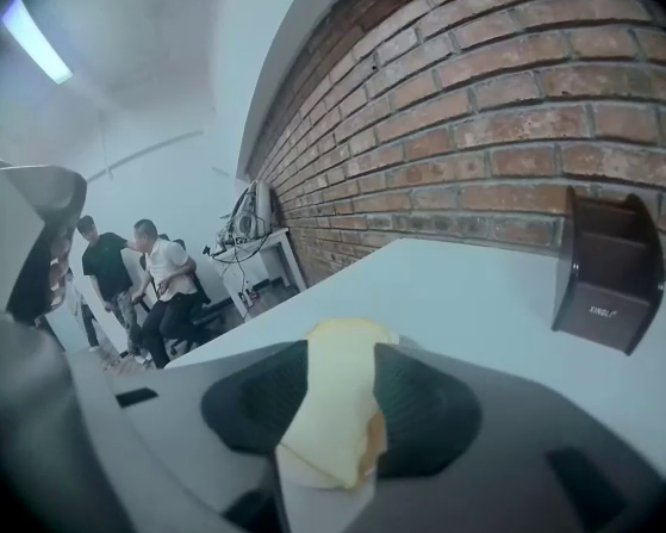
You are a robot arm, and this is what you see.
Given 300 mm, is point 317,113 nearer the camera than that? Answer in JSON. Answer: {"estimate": false}
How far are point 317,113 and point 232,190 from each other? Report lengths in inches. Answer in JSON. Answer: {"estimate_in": 69.4}
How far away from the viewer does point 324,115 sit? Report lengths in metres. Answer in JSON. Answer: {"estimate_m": 0.493}
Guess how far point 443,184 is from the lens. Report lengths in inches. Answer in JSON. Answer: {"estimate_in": 12.1}
